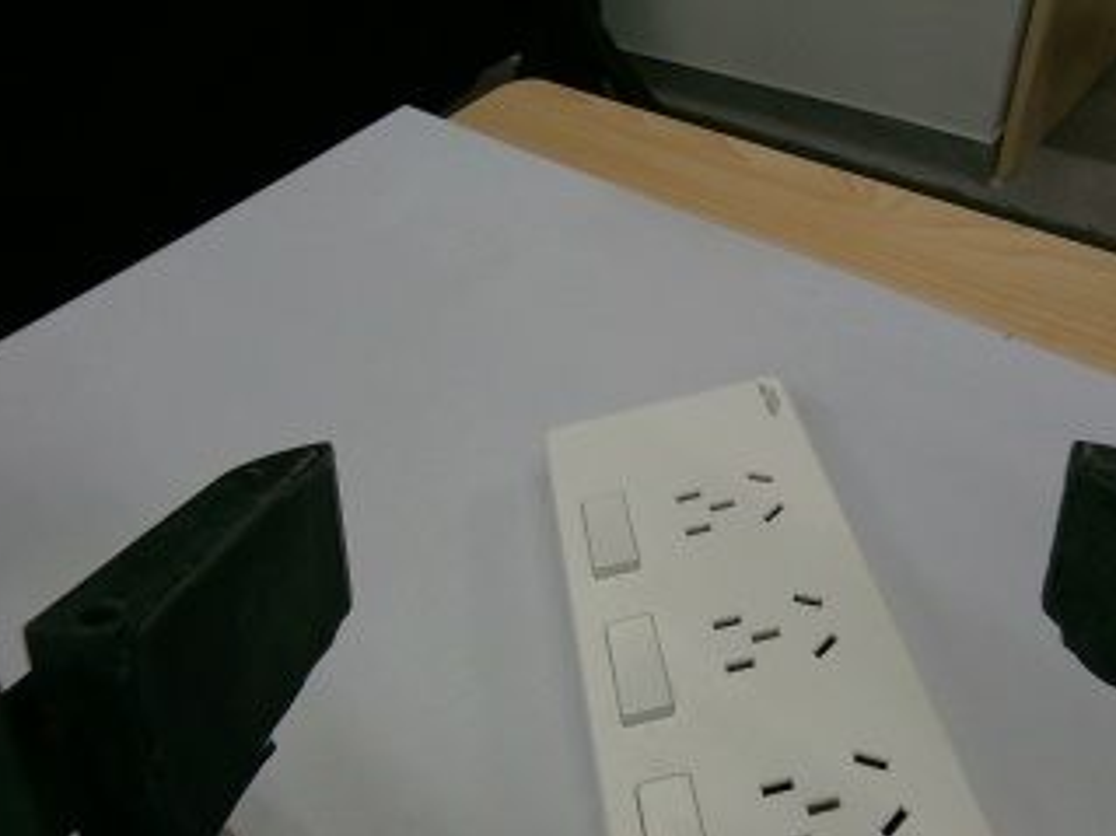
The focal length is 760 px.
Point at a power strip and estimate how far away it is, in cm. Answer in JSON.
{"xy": [771, 739], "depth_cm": 18.7}
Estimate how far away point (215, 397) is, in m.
0.344
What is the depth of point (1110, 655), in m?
0.085
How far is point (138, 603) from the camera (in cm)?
6.1
